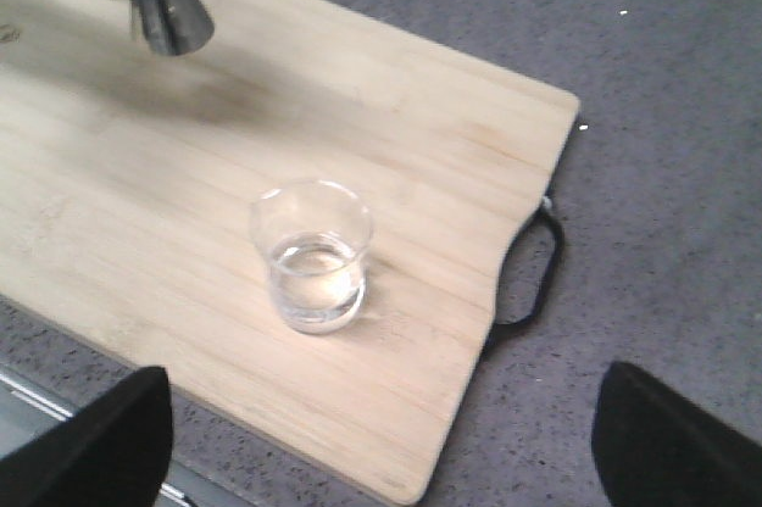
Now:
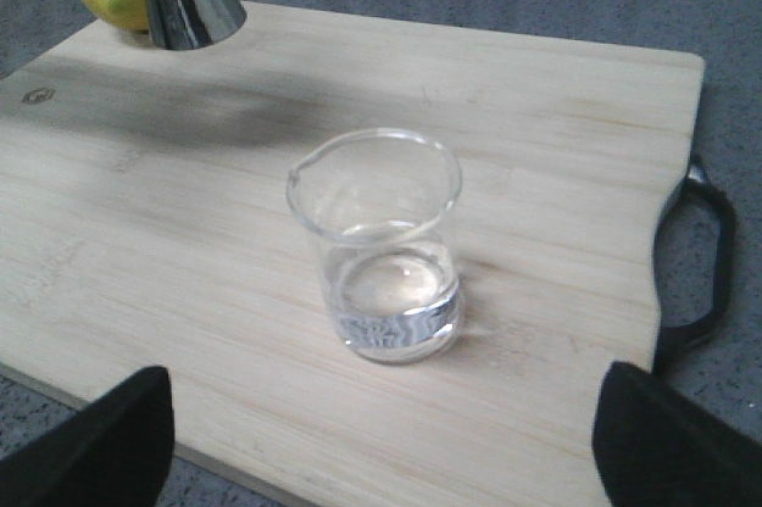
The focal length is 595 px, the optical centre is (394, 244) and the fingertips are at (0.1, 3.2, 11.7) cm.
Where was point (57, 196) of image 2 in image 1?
[39, 151]
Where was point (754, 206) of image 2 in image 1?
[583, 233]
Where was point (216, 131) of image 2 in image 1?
[176, 102]
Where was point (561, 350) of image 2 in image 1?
[425, 336]
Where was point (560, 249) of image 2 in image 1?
[439, 257]
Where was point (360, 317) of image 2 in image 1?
[291, 302]
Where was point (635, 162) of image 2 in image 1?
[506, 191]
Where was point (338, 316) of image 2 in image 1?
[275, 296]
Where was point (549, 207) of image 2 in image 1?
[438, 221]
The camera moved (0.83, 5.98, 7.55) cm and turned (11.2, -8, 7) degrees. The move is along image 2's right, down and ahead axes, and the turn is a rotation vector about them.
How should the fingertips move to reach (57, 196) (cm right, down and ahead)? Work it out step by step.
In image 1: (39, 151)
Lens distortion: small
With the camera's turn undone = (39, 151) rotated by (-11.2, 8, -7) degrees = (144, 306)
Disparity in y = 306 - 196 = 110 px
Pixels from centre = 306 - 244 = 62 px
Depth = (focal length * move down - pixels from centre * move ahead) / disparity = (595 * 5.98 - 62 * 7.55) / 110 = (3558.1 - 468.1) / 110 = 3090 / 110 = 28.1 cm
Right of the camera ≈ -15.7 cm
Down from the camera ≈ -2.2 cm
Offset = (right, down, depth) - fingertips = (-15.7, -2.2, 28.1) - (0.1, 3.2, 11.7) = (-15.8, -5.4, 16.4) cm
Between the fingers? no
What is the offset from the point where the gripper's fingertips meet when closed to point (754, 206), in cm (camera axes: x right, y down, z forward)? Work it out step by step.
In image 1: (583, 233)
Lens distortion: small
With the camera's turn undone = (583, 233) rotated by (-11.2, 8, -7) degrees = (687, 323)
Disparity in y = 323 - 206 = 117 px
Pixels from centre = 323 - 244 = 79 px
Depth = (focal length * move down - pixels from centre * move ahead) / disparity = (595 * 5.98 - 79 * 7.55) / 117 = (3558.1 - 596.45) / 117 = 2961.65 / 117 = 25.3 cm
Right of the camera ≈ 15.1 cm
Down from the camera ≈ -1.6 cm
Offset = (right, down, depth) - fingertips = (15.1, -1.6, 25.3) - (0.1, 3.2, 11.7) = (15.0, -4.8, 13.6) cm
Between the fingers? no
